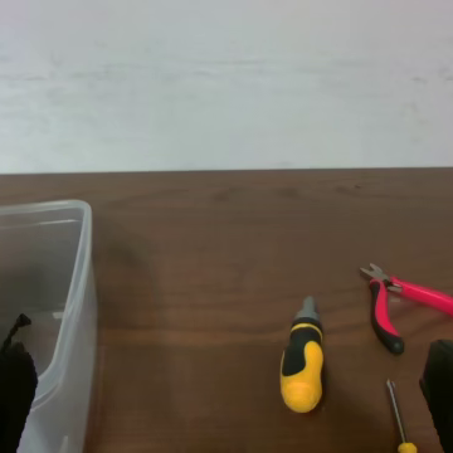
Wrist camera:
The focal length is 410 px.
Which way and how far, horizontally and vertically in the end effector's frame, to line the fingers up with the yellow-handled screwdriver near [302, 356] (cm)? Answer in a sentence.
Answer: Move 5.1 centimetres right and 12.3 centimetres down.
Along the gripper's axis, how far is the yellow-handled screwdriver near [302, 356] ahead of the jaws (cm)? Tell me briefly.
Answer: 14.0 centimetres more.
